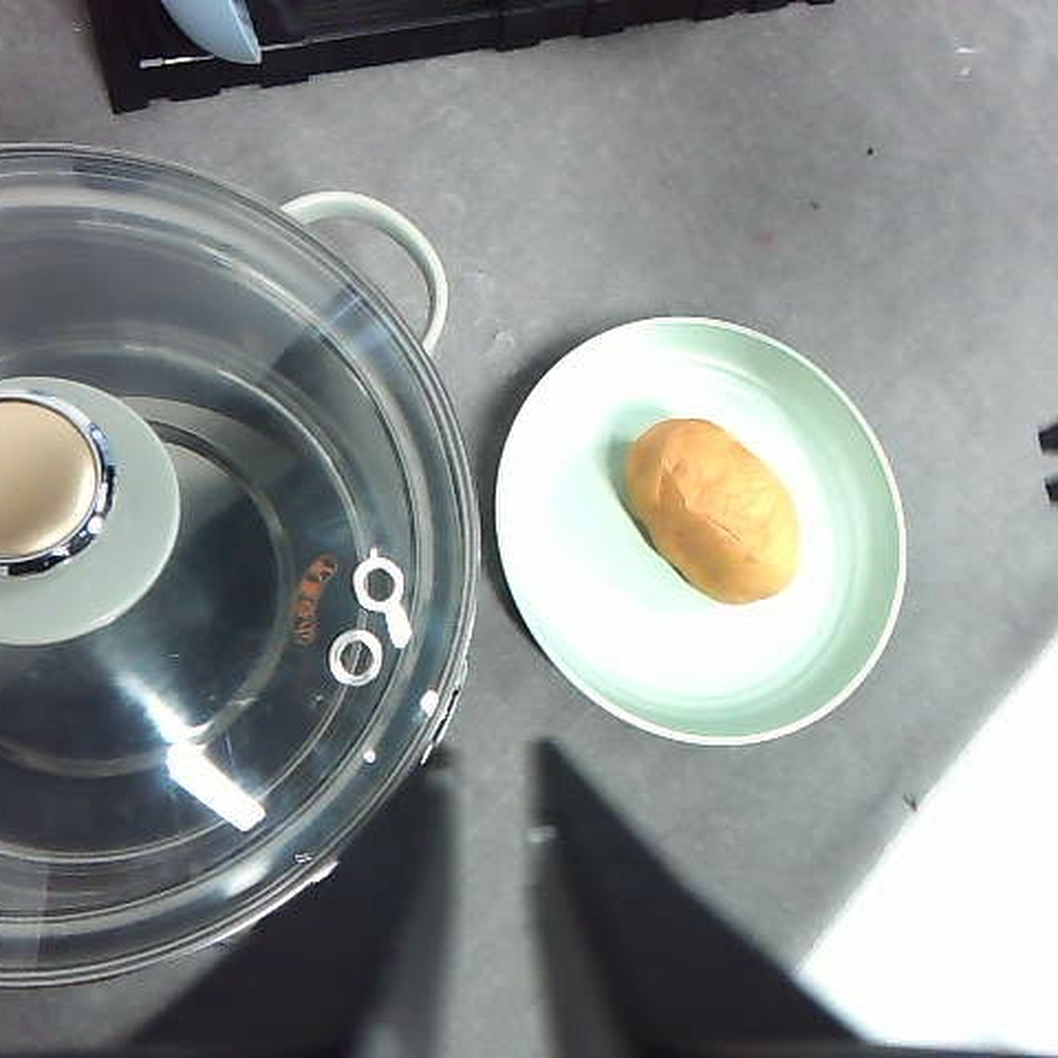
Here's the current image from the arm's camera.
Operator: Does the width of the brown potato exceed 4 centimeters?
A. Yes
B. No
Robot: A.
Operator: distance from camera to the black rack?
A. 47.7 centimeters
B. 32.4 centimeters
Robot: A.
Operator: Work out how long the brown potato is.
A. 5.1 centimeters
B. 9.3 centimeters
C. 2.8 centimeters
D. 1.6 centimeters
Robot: B.
